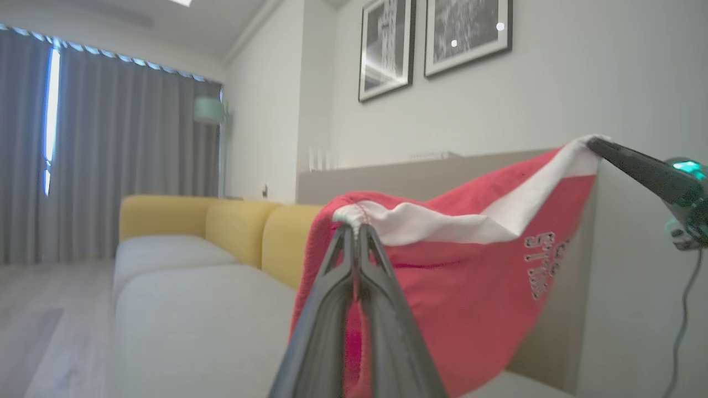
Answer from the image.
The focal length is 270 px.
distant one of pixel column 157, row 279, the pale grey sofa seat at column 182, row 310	pixel column 157, row 279
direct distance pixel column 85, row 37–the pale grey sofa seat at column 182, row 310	3.17 m
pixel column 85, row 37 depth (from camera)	2.35 m
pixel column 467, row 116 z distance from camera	1.21 m
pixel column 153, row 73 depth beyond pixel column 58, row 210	0.43 m
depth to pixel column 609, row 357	0.80 m
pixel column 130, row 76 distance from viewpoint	2.64 m
